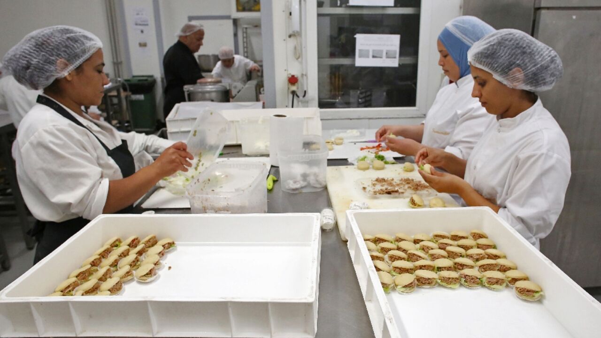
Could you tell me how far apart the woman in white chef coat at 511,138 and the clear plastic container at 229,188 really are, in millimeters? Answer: 1107 mm
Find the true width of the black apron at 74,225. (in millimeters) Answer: I'd put it at 561 mm.
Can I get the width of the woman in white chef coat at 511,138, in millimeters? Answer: It's about 523 mm across.
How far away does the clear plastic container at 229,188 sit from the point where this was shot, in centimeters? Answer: Somewhere near 189.7 cm.
